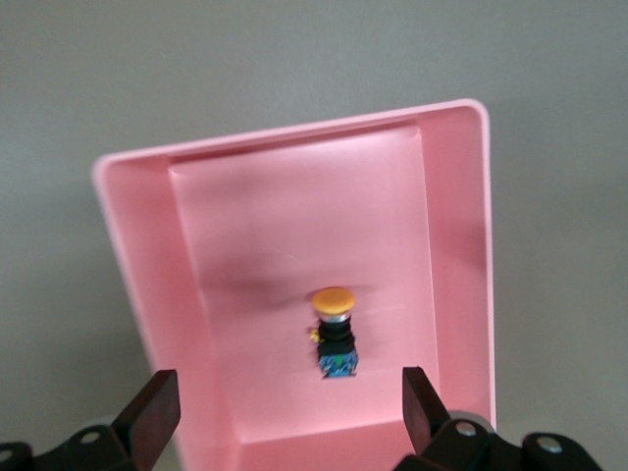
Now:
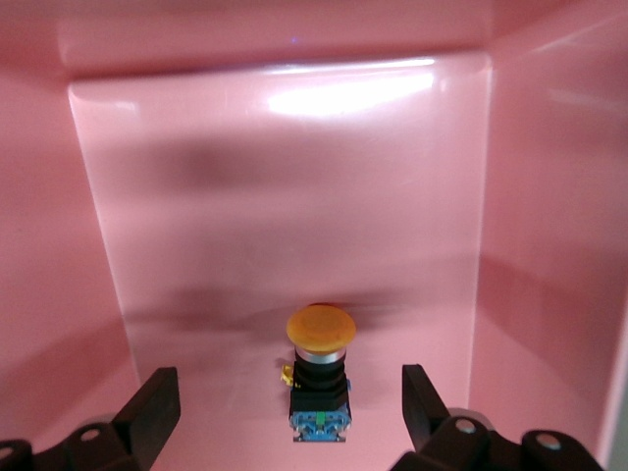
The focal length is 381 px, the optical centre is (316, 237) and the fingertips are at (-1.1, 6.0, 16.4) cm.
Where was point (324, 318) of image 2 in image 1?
[335, 294]
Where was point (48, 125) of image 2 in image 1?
[160, 189]
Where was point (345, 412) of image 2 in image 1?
[354, 354]
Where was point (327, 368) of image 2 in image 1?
[340, 325]
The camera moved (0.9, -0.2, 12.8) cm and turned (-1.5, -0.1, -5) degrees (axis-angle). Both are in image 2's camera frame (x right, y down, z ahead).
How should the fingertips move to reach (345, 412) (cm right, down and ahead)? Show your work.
In image 1: (354, 354)
Lens distortion: small
Without the rotation = (354, 354) rotated by (1.5, 0.1, 5) degrees = (345, 346)
Shift in y = 346 - 412 = -66 px
Pixels from centre = 346 - 237 = 109 px
Depth = (focal length * move down - pixels from centre * move ahead) / shift = (381 * (-0.2) - 109 * 12.8) / (-66) = (-76.2 - 1395.2) / (-66) = -1471.4 / (-66) = 22.3 cm
Right of the camera = (x - centre x) * depth / focal length = (345 - 316) * 22.3 / 381 = 1.7 cm
Down from the camera = (y - centre y) * depth / focal length = (412 - 237) * 22.3 / 381 = 10.2 cm
Offset = (right, down, depth) - fingertips = (1.7, 10.2, 22.3) - (-1.1, 6.0, 16.4) = (2.8, 4.2, 5.9) cm
Would closing now pinch that exact spot? no
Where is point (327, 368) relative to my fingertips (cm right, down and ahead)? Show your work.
In image 1: (340, 325)
Lens distortion: small
Without the rotation = (340, 325) rotated by (1.5, 0.1, 5) degrees = (333, 316)
Shift in y = 316 - 368 = -52 px
Pixels from centre = 316 - 237 = 79 px
Depth = (focal length * move down - pixels from centre * move ahead) / shift = (381 * (-0.2) - 79 * 12.8) / (-52) = (-76.2 - 1011.2) / (-52) = -1087.4 / (-52) = 20.9 cm
Right of the camera = (x - centre x) * depth / focal length = (327 - 316) * 20.9 / 381 = 0.6 cm
Down from the camera = (y - centre y) * depth / focal length = (368 - 237) * 20.9 / 381 = 7.2 cm
Offset = (right, down, depth) - fingertips = (0.6, 7.2, 20.9) - (-1.1, 6.0, 16.4) = (1.7, 1.2, 4.5) cm
Would closing now pinch that exact spot? no
